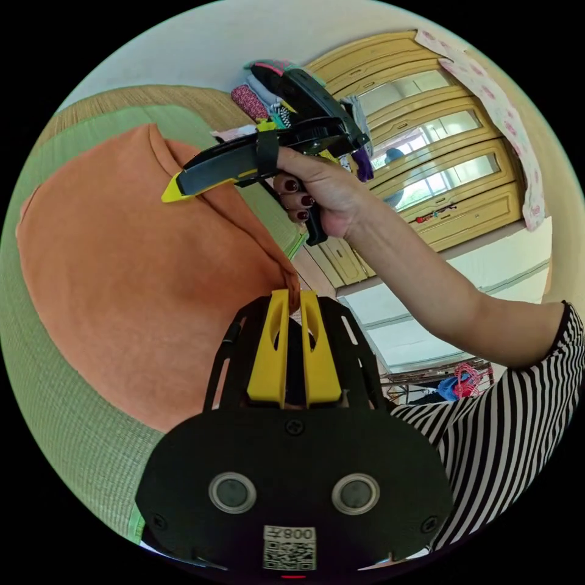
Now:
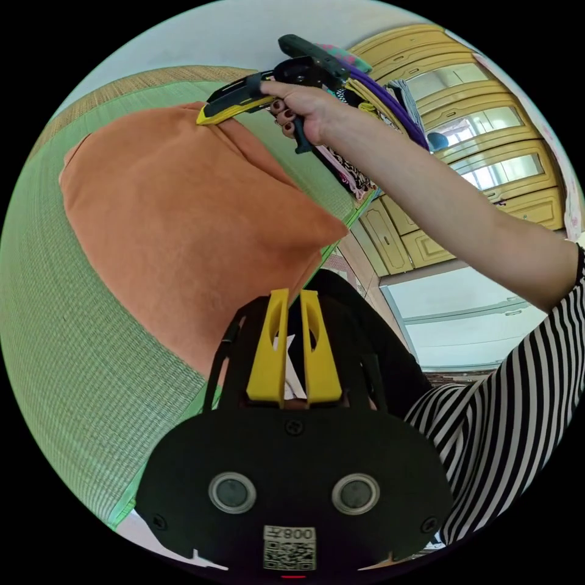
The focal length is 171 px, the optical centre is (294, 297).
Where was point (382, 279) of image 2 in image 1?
[339, 290]
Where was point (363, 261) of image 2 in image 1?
[319, 275]
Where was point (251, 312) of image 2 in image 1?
on the gripper
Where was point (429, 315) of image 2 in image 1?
[388, 317]
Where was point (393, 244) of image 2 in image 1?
[346, 256]
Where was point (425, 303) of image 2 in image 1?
[382, 307]
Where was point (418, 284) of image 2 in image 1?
[373, 291]
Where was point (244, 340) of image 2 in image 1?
on the gripper
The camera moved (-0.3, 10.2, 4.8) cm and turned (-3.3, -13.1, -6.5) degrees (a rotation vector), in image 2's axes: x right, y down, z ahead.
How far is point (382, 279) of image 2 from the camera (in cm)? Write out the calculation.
Same point in image 1: (339, 290)
Lens distortion: too large to triangulate
Depth by eye ≈ 194.8 cm
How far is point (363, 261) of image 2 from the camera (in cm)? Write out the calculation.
Same point in image 1: (319, 275)
Lens distortion: small
Corrected for the turn = (319, 275) rotated by (3.3, 13.1, 6.5) degrees = (365, 269)
Shift in y = 269 - 261 = 8 px, too small to triangulate
Depth by eye ≈ 184.3 cm
